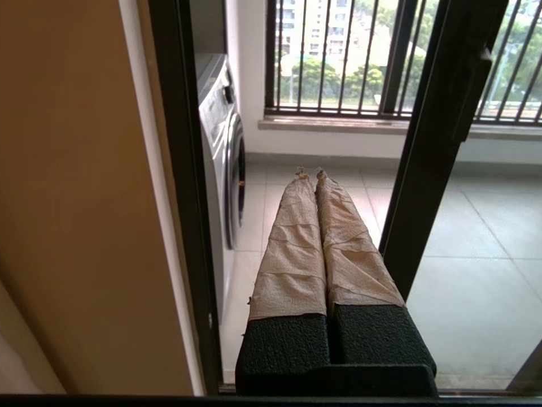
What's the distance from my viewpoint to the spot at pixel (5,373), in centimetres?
74.5cm
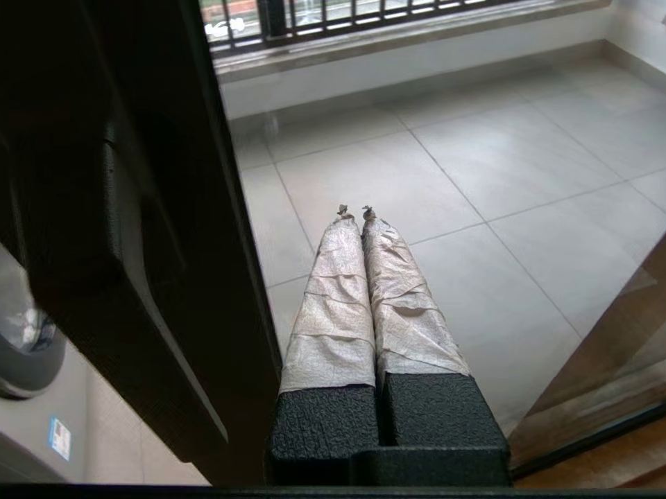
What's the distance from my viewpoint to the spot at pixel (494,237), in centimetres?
156.5cm
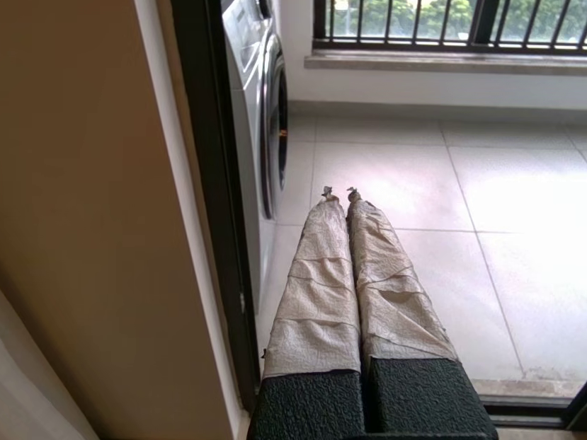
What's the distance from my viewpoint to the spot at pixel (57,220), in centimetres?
65.2cm
